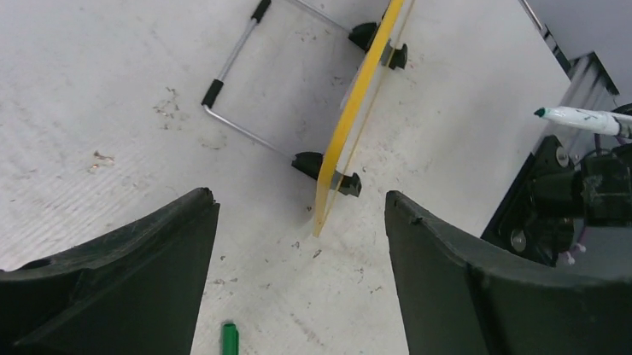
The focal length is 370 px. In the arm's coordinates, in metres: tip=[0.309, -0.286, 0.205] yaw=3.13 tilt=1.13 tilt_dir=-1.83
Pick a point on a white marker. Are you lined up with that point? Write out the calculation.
White marker: at (607, 124)
Where the gripper would land, going straight down: (204, 210)
Error right in the image ≈ 0.118 m
Error up in the image ≈ 0.030 m
Image right, in the arm's axes = (cos(yaw), sin(yaw)) = (cos(3.13), sin(3.13)) = (-1.000, 0.012)
Image up, in the arm's axes = (-sin(yaw), cos(yaw)) = (-0.012, -1.000)
Move = error right × image right + error up × image up = 0.118 × (-1.000, 0.012) + 0.030 × (-0.012, -1.000) = (-0.118, -0.029) m
Target = tip + move = (0.309, -0.286) + (-0.118, -0.029) = (0.191, -0.315) m
Length of the move = √((-0.118)² + (-0.029)²) = 0.122 m
Lined up (within 0.02 m)? 0.122 ≥ 0.02, so no
